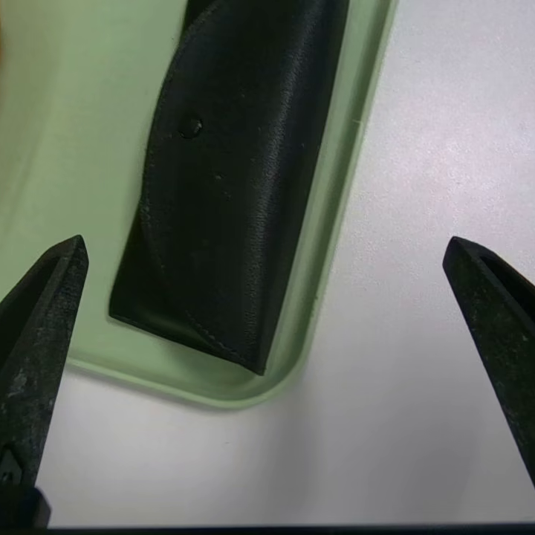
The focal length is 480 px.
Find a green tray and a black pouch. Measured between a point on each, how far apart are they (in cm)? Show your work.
Green tray: at (49, 186), depth ≈ 22.2 cm
Black pouch: at (200, 283), depth ≈ 17.9 cm
Difference across the image ≈ 8.5 cm
Depth difference = 22.2 - 17.9 = 4.3 cm
Straight-line distance = √(difference across the image² + depth difference²) = √(8.5² + 4.3²) = 9.5 cm
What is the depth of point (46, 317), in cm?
9.0
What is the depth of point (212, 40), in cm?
19.0
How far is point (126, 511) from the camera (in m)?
0.210
